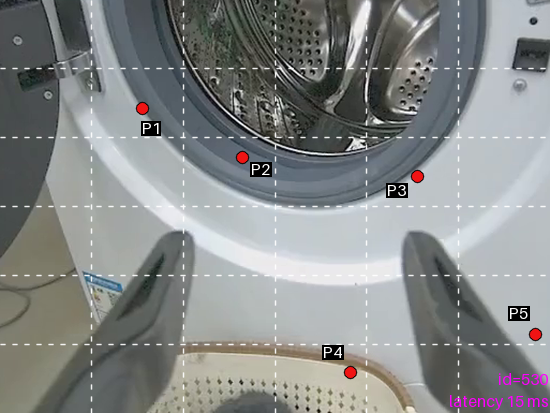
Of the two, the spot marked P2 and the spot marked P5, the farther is the spot marked P2.
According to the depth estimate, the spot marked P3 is 442 mm from the camera.
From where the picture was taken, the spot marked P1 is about 543 mm away.
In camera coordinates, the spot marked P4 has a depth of 560 mm.
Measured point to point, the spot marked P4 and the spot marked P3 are 239 mm apart.
